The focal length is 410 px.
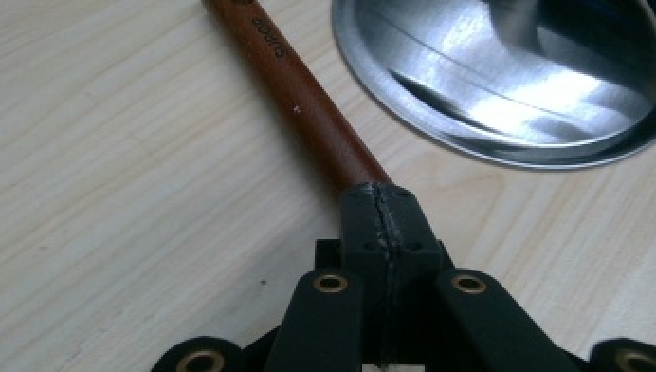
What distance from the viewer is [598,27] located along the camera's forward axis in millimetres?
167

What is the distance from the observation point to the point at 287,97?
0.121 meters

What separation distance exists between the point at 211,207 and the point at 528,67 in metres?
0.127

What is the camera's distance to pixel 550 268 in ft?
0.403

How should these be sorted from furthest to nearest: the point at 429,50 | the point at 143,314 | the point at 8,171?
the point at 429,50, the point at 8,171, the point at 143,314

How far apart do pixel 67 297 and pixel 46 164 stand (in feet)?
0.154

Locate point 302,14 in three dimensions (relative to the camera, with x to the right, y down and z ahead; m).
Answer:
(-0.011, -0.071, 0.172)

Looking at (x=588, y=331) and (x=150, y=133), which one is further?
(x=150, y=133)

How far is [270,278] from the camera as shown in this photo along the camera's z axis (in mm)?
120

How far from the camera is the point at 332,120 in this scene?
0.377 ft

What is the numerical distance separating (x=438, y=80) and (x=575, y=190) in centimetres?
6.1

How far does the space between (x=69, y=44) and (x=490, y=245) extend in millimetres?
171

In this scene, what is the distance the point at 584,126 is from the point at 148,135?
15.3cm

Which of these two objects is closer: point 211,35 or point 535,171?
point 535,171

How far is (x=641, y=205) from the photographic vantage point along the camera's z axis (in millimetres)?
134

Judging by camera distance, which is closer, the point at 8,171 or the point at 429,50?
the point at 8,171

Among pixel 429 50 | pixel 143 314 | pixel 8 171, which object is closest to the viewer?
pixel 143 314

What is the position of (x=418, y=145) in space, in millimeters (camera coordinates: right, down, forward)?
(31, -14, 143)

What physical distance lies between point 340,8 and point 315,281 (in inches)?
5.29

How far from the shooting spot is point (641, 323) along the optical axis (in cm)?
11.6

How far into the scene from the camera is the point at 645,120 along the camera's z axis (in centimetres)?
14.8

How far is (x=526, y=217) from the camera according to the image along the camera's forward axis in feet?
0.429

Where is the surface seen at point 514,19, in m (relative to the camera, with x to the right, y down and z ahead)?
(0.076, -0.067, 0.165)
